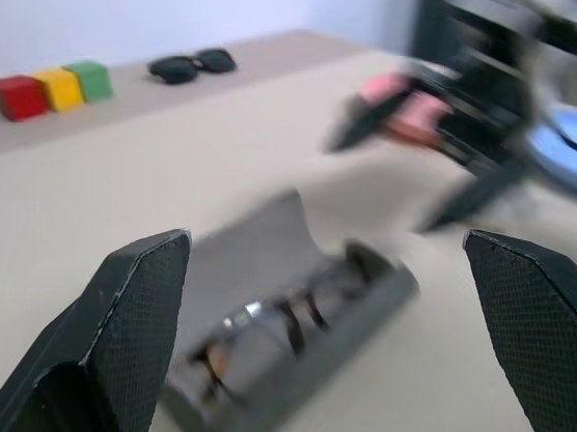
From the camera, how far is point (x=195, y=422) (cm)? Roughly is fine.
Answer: The range from the camera to point (x=195, y=422) is 19 cm.
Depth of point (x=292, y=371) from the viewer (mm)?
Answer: Seen from the camera, point (x=292, y=371) lies at a depth of 199 mm.
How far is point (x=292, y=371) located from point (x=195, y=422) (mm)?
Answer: The 3D distance between point (x=292, y=371) and point (x=195, y=422) comes to 51 mm.
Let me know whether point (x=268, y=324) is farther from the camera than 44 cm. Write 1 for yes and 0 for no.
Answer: 0
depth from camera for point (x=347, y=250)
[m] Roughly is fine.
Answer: Looking through the camera, point (x=347, y=250) is about 0.29 m away.
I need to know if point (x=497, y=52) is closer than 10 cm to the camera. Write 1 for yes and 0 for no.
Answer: 0
